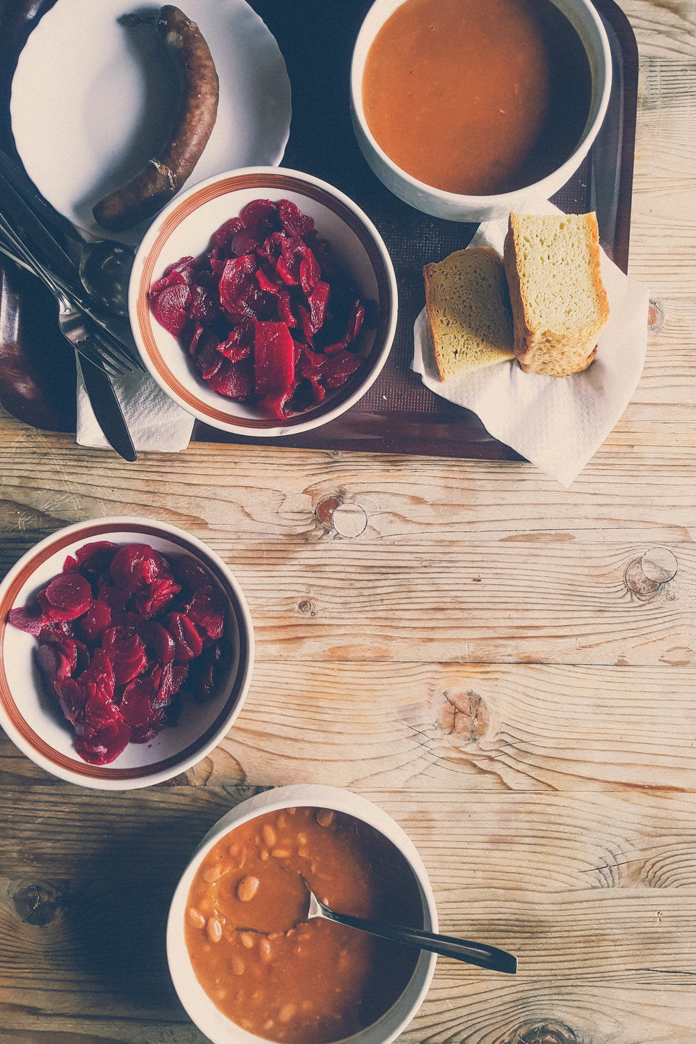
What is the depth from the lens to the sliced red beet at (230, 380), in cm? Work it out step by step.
Opposite edges: (207, 381), (254, 380)
True size across the view ≈ 2.9 cm
Apparent size = sqrt((254 - 207)^2 + (381 - 380)^2) = 47 px
Focal length ≈ 1240 px
Distance = focal length * true size / apparent size = 1240 * 2.9 / 47 = 76.5 cm
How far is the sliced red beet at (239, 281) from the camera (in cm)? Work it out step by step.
Opposite edges: (240, 256), (246, 316)
True size across the view ≈ 3.6 cm
Apparent size = sqrt((246 - 240)^2 + (316 - 256)^2) = 60 px
Distance = focal length * true size / apparent size = 1240 * 3.6 / 60 = 74.4 cm
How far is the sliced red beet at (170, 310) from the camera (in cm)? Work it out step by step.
Opposite edges: (175, 283), (175, 337)
True size across the view ≈ 3.2 cm
Apparent size = 337 - 283 = 54 px
Distance = focal length * true size / apparent size = 1240 * 3.2 / 54 = 73.5 cm
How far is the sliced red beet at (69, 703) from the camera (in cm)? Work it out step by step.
Opposite edges: (59, 680), (74, 724)
True size across the view ≈ 2.8 cm
Apparent size = sqrt((74 - 59)^2 + (724 - 680)^2) = 46 px
Distance = focal length * true size / apparent size = 1240 * 2.8 / 46 = 75.5 cm
